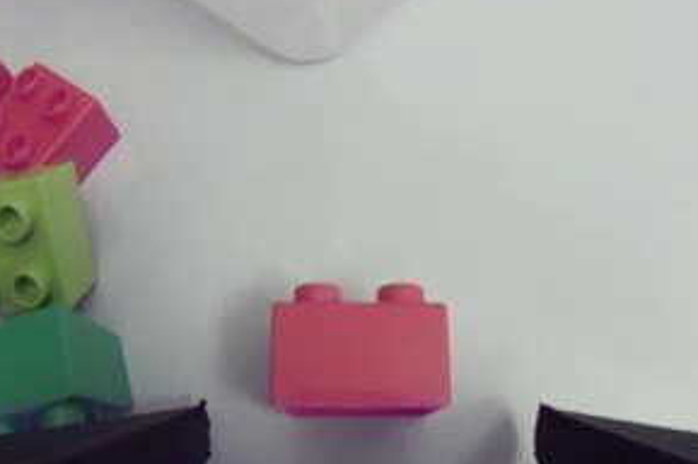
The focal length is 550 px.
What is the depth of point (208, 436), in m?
0.12
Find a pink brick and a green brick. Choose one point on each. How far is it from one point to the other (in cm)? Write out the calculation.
Pink brick: pixel (361, 354), depth ≈ 9.5 cm
Green brick: pixel (10, 218), depth ≈ 10.1 cm
Gap in the image plane ≈ 8.2 cm
Depth gap = 10.1 − 9.5 = 0.6 cm
Distance = √(gap in the image plane² + depth gap²) = √(8.2² + 0.6²) = 8.2 cm
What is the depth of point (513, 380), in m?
0.12
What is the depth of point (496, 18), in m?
0.16
